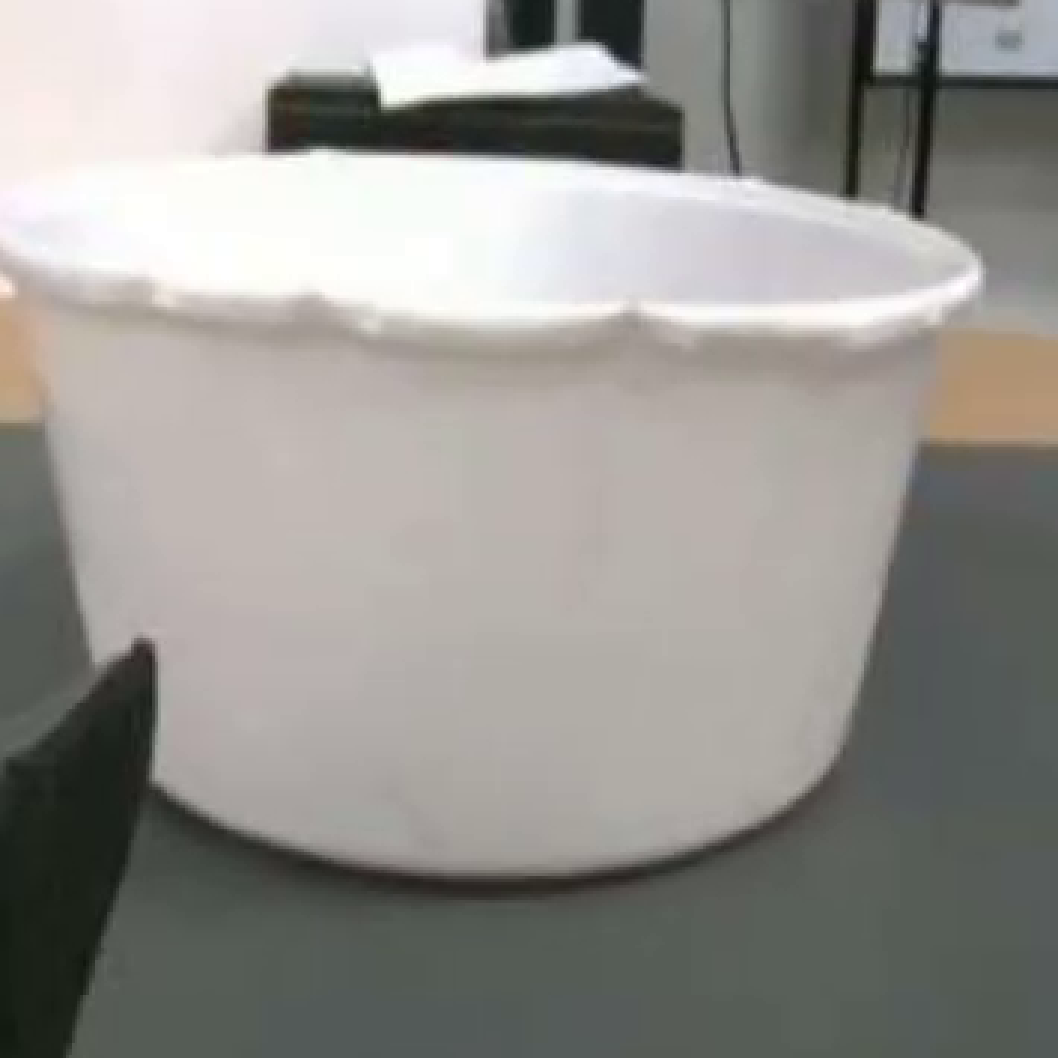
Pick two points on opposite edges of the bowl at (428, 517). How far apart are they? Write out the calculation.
True size ~ 18.6 cm
Opposite edges: (57, 504), (897, 534)
Size in the image = sqrt((897 - 57)**2 + (534 - 504)**2) = 841 px
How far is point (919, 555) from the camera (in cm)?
50.5
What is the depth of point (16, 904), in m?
0.11
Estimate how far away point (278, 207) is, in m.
0.43
